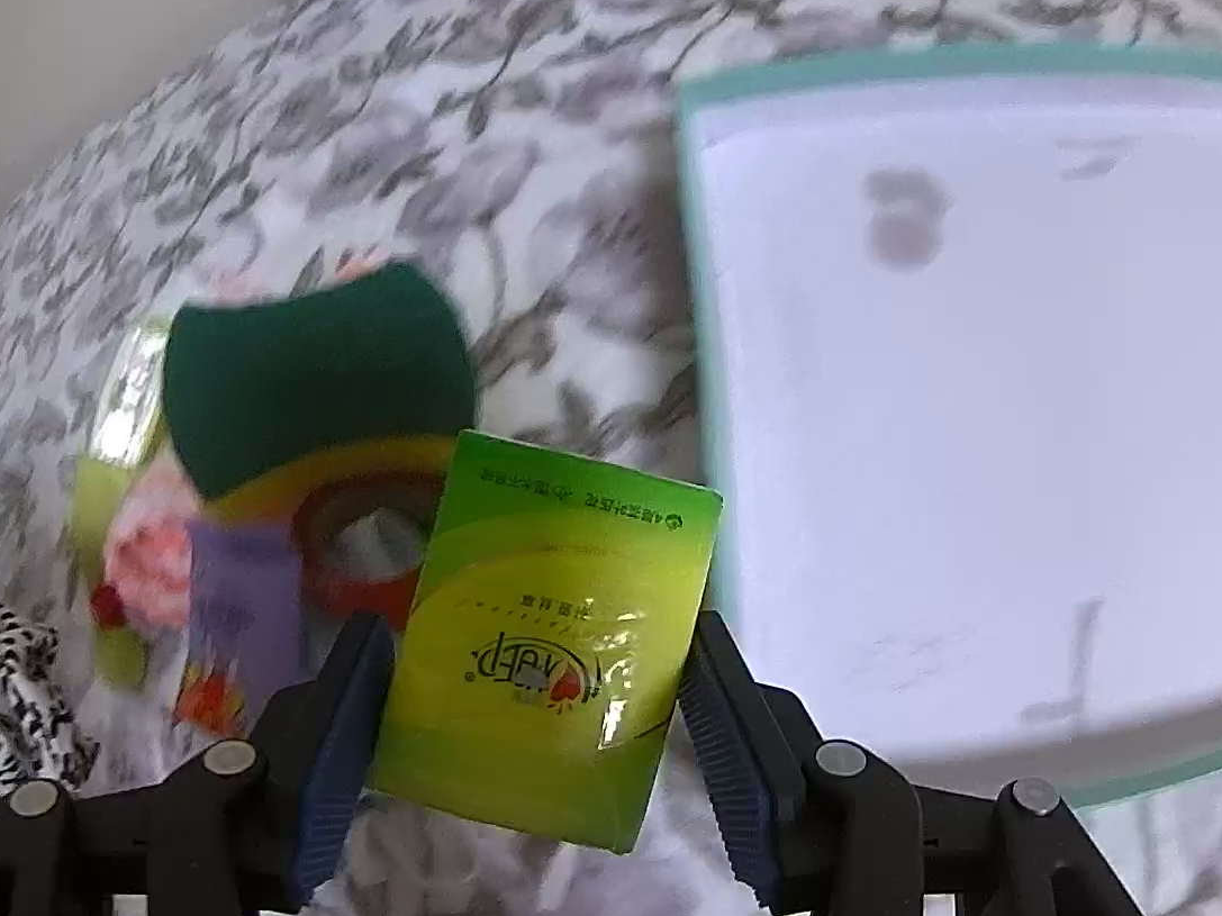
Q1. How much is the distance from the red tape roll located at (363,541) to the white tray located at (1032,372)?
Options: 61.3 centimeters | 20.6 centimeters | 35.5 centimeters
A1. 20.6 centimeters

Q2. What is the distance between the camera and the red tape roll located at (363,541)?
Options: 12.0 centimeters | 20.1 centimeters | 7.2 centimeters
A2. 20.1 centimeters

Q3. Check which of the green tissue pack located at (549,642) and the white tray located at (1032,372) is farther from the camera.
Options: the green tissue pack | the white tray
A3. the white tray

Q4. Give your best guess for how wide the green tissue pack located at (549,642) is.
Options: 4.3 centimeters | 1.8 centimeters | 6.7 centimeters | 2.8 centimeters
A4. 4.3 centimeters

